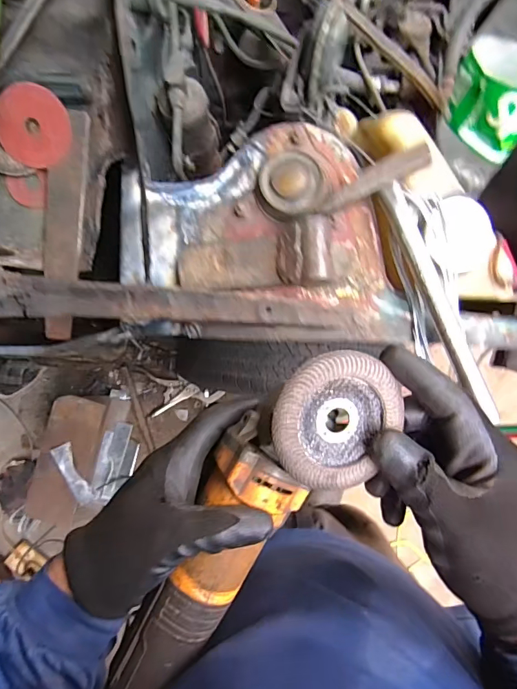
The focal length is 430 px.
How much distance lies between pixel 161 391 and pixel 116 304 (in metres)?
0.989

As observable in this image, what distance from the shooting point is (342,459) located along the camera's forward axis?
260mm

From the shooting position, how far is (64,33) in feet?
1.727

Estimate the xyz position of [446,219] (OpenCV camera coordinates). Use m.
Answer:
(0.196, -0.126, 0.453)

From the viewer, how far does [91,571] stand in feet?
0.887

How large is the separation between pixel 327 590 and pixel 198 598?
107mm

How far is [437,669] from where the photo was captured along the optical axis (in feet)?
0.863

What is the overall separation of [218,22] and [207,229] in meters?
0.456

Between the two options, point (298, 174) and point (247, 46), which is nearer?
point (298, 174)

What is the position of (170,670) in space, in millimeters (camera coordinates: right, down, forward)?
(-61, 227, 282)

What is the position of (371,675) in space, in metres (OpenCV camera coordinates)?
(0.074, 0.215, 0.254)

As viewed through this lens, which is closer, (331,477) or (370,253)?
(331,477)

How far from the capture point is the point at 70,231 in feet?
1.747

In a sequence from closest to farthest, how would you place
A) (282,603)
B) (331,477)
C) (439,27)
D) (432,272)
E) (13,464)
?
1. (331,477)
2. (282,603)
3. (432,272)
4. (439,27)
5. (13,464)

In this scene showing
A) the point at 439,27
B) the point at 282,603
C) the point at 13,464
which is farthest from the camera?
the point at 13,464

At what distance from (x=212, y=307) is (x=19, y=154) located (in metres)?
0.299

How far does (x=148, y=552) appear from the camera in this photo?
0.263m

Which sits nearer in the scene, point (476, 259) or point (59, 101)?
point (476, 259)

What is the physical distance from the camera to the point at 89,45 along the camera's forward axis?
0.538 metres

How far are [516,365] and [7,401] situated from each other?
4.639 ft

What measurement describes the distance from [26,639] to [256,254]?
0.365m

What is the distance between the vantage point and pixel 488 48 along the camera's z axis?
20.10 inches

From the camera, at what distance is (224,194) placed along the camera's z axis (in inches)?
19.42
